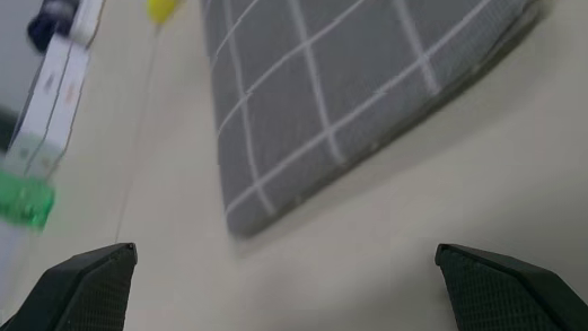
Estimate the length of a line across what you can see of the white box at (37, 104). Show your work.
True size ≈ 3.0 cm
Endpoints: (27, 101), (52, 110)
Size in the image = √((52 - 27)² + (110 - 101)²) = 27 px
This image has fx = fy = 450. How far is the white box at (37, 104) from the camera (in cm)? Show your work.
Depth = focal length · true size / size in the image = 450 · 3.0 / 27 = 50.0 cm
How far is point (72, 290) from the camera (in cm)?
7.0
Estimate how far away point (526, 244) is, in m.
0.092
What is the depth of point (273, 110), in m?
0.162
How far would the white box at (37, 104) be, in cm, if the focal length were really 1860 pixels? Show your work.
Depth = focal length · true size / size in the image = 1860 · 3.0 / 27 = 206.7 cm
